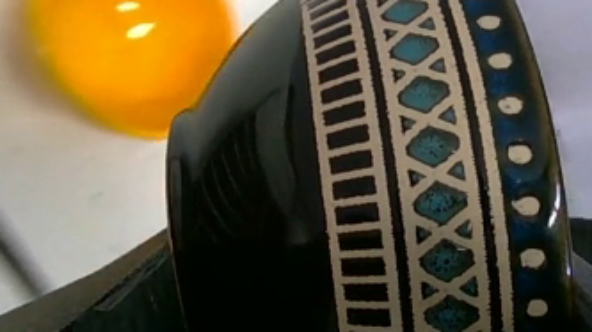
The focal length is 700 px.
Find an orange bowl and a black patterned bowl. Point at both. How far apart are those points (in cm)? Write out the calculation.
Orange bowl: at (132, 25), depth ≈ 36.4 cm
Black patterned bowl: at (368, 226), depth ≈ 10.0 cm
Gap across the image ≈ 15.5 cm
Depth gap = 36.4 - 10.0 = 26.4 cm
Distance = √(gap across the image² + depth gap²) = √(15.5² + 26.4²) = 30.6 cm
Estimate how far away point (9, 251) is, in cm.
32.3
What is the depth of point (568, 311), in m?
0.10
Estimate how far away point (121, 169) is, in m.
0.38
